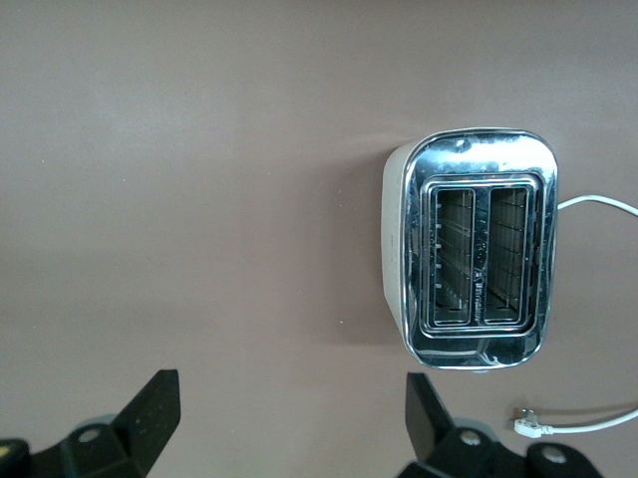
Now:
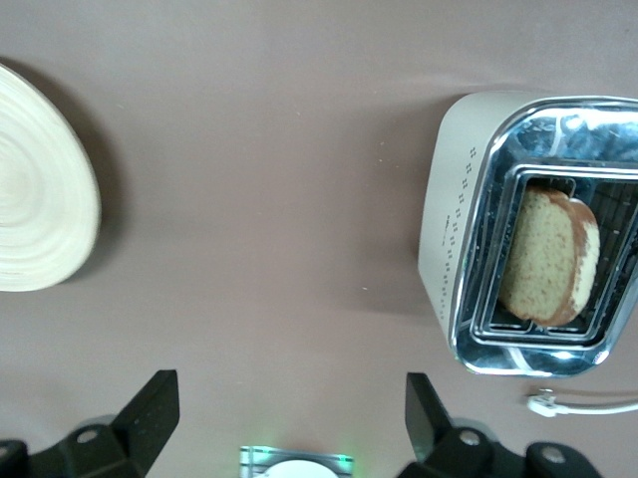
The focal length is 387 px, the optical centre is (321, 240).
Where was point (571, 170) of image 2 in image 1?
[469, 182]
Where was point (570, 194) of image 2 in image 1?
[473, 201]
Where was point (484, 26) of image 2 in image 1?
[407, 95]
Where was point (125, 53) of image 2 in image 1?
[130, 138]
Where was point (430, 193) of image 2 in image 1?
[383, 226]
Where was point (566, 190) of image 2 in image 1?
[471, 200]
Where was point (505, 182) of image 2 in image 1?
[421, 196]
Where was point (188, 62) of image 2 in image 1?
[180, 141]
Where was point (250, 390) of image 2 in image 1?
[243, 438]
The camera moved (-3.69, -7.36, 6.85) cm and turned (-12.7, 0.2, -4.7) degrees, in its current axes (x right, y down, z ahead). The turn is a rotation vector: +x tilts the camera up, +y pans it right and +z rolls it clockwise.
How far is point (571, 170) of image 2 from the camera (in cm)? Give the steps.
In image 1: (469, 182)
Lens distortion: small
With the camera's turn undone = (469, 182) rotated by (12.7, -0.2, 4.7) degrees = (484, 103)
Parallax in x = 484 - 571 = -87 px
Pixels from centre = 484 - 321 = 163 px
Depth = (focal length * move right - pixels from centre * move ahead) / parallax = (387 * (-3.69) - 163 * 6.85) / (-87) = (-1428.03 - 1116.55) / (-87) = -2544.58 / (-87) = 29.2 cm
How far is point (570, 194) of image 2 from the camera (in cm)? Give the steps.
In image 1: (473, 201)
Lens distortion: small
With the camera's turn undone = (473, 201) rotated by (12.7, -0.2, 4.7) degrees = (485, 125)
Parallax in x = 485 - 570 = -85 px
Pixels from centre = 485 - 321 = 164 px
Depth = (focal length * move right - pixels from centre * move ahead) / parallax = (387 * (-3.69) - 164 * 6.85) / (-85) = (-1428.03 - 1123.4) / (-85) = -2551.43 / (-85) = 30.0 cm
